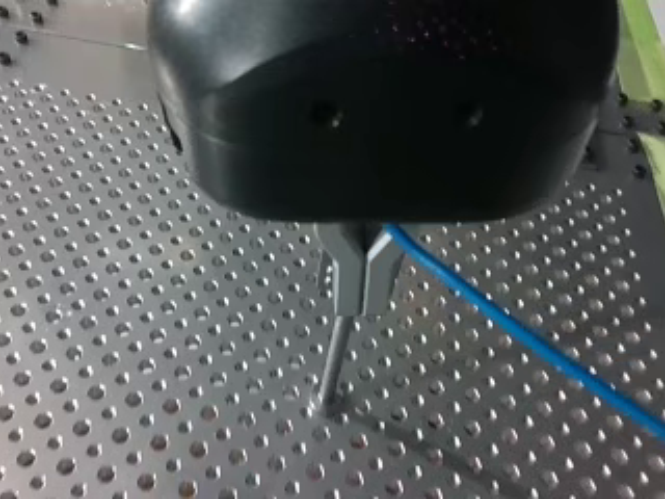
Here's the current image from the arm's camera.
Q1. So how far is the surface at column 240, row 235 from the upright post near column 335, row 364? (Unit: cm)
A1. Estimated: 13.4 centimeters.

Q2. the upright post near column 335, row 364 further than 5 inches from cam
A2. Yep.

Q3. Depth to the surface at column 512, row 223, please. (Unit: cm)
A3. I'd say 44.4 centimeters.

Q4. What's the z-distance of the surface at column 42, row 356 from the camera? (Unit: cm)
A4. Somewhere near 33.8 centimeters.

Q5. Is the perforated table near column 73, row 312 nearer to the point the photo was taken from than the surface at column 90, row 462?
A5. Nope.

